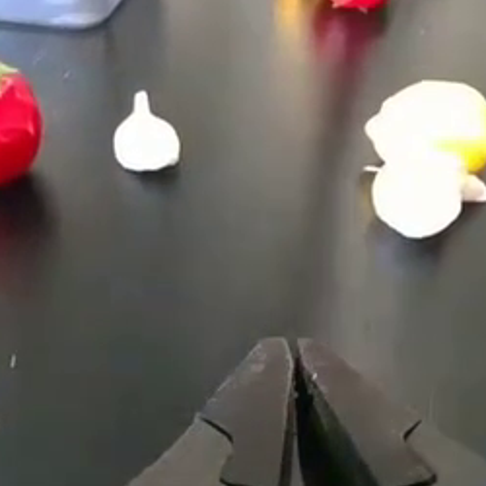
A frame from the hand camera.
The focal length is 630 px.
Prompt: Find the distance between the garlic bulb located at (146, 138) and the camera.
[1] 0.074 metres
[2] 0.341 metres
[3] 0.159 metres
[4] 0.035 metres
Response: 2

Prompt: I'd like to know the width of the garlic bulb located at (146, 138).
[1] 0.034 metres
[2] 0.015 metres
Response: 1

